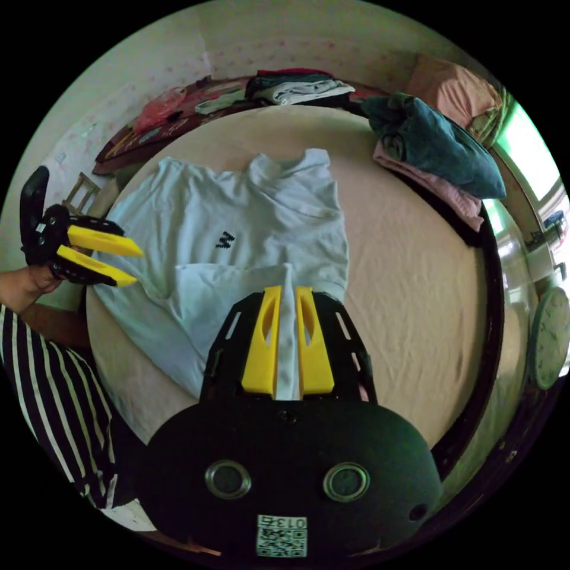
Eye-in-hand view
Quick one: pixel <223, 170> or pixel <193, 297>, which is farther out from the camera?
Pixel <223, 170>.

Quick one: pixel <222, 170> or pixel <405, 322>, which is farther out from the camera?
Pixel <222, 170>.

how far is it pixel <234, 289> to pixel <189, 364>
About 114 millimeters.

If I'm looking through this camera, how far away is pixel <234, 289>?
About 195 millimeters.

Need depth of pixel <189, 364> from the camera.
About 179 millimeters.

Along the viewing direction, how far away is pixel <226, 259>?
About 210 millimeters.

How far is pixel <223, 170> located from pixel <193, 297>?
About 246 millimeters.

